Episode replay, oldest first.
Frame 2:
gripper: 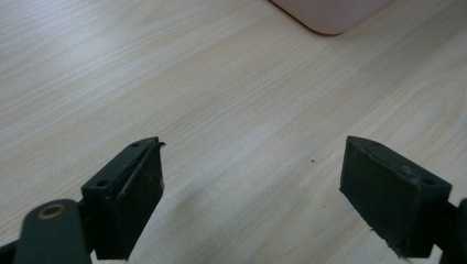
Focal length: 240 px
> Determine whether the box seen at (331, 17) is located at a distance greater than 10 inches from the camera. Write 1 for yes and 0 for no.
0
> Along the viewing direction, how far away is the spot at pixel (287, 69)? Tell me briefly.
Approximately 6.3 inches.
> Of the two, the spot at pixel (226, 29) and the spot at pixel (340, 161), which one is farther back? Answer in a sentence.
The spot at pixel (226, 29) sits farther back.
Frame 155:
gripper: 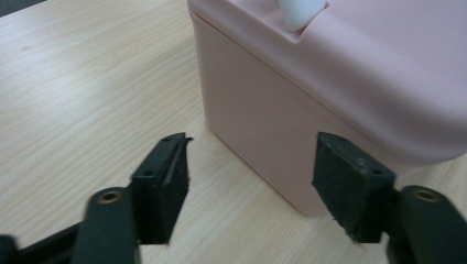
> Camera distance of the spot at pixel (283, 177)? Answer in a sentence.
The spot at pixel (283, 177) sits about 7.4 inches away.
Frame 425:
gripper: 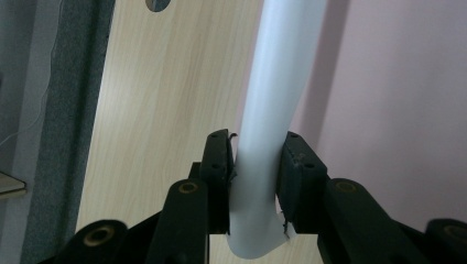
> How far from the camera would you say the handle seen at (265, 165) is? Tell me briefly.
Looks like 3.7 inches.
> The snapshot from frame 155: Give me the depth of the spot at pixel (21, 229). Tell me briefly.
About 7.4 inches from the camera.
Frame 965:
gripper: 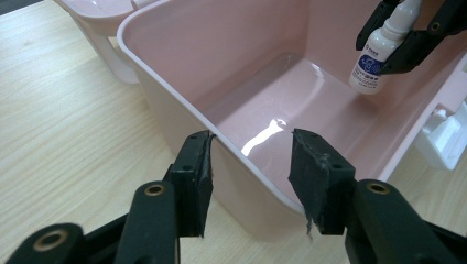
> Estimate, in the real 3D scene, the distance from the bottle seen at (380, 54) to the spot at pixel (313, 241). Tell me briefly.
Estimated: 6.4 inches.
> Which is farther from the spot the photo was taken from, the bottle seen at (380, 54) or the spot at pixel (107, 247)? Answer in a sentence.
The bottle seen at (380, 54) is more distant.
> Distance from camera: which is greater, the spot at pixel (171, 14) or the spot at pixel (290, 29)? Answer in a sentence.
The spot at pixel (290, 29), it's more distant.
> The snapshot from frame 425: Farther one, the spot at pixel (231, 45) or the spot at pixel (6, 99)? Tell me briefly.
Looks like the spot at pixel (6, 99).
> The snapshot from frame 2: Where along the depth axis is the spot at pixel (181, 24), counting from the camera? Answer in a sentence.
Its depth is about 7.2 inches.
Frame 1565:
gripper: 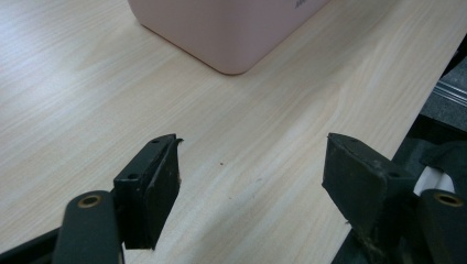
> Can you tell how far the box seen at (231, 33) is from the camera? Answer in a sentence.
It's about 6.6 inches away.
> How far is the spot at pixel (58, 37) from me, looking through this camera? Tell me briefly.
Roughly 9.4 inches.
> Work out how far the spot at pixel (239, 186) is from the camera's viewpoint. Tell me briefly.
5.9 inches, roughly.
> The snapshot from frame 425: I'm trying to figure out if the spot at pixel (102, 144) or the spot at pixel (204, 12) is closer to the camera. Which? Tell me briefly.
the spot at pixel (204, 12)
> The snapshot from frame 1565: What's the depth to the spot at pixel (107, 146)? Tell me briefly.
Approximately 6.6 inches.
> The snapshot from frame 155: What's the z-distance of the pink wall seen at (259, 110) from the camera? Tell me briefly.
6.3 inches.
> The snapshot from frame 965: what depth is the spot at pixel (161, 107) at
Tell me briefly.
6.0 inches, roughly.
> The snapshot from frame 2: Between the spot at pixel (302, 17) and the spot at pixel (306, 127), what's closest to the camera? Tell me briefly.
The spot at pixel (306, 127), I think.
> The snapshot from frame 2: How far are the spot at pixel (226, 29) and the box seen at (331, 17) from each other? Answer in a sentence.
I'd say 2.9 inches.
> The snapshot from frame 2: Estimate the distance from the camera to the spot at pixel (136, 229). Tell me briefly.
2.9 inches, roughly.
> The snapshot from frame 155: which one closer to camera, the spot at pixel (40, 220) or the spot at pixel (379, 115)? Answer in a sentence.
I'd say the spot at pixel (379, 115).
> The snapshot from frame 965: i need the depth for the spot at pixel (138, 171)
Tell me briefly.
Maybe 8.8 inches.
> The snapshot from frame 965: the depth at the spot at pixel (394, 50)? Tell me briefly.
Depth: 7.3 inches.
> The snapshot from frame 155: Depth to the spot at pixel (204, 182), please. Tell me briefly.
Close to 8.4 inches.
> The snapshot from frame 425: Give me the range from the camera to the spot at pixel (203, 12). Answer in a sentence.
Its depth is about 14.1 inches.
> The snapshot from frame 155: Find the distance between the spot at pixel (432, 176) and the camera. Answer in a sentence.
The depth is 8.9 inches.
